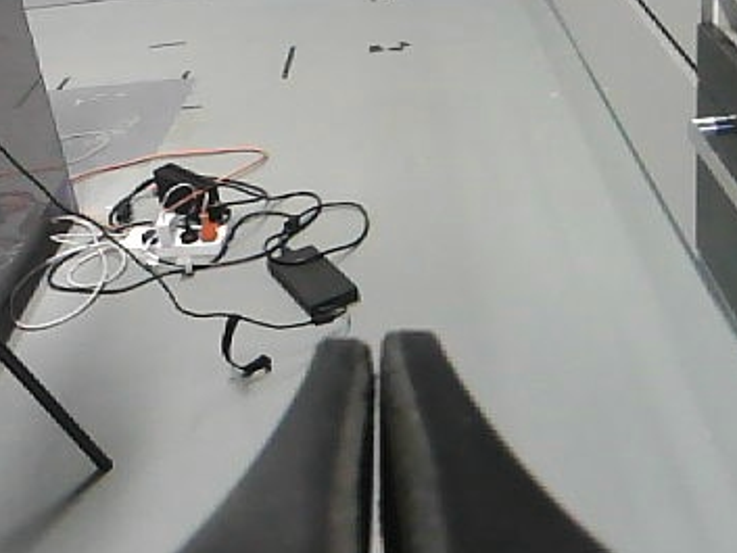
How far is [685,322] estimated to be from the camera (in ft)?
5.157

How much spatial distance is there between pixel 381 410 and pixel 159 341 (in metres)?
1.807

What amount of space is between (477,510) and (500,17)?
10.513 ft

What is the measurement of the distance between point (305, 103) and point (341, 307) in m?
1.016

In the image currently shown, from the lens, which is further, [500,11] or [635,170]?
[500,11]

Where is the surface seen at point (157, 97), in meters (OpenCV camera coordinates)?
(-0.603, -0.512, 2.915)

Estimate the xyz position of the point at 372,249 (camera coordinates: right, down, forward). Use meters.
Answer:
(0.008, -0.054, 2.044)

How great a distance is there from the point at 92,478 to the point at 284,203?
0.840m

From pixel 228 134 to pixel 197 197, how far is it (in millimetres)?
448

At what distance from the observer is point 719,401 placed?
1.416m

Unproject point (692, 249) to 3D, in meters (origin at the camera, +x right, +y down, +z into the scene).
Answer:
(0.536, -0.046, 1.723)

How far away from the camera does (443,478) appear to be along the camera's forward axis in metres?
0.092

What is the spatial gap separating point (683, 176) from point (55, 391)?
1.096 m

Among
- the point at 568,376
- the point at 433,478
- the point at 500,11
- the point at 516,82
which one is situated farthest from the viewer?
the point at 500,11

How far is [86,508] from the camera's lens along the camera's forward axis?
153.2 centimetres

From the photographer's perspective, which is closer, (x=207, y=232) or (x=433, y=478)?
(x=433, y=478)

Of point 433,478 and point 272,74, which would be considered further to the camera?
point 272,74

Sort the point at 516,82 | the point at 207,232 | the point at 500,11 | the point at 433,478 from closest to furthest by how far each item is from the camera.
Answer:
the point at 433,478, the point at 207,232, the point at 516,82, the point at 500,11

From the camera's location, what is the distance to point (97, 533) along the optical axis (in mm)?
1488

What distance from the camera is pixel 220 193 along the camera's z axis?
2332mm

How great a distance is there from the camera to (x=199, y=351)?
1826mm

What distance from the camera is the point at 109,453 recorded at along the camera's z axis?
1625 millimetres

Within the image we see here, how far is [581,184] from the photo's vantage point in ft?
6.579
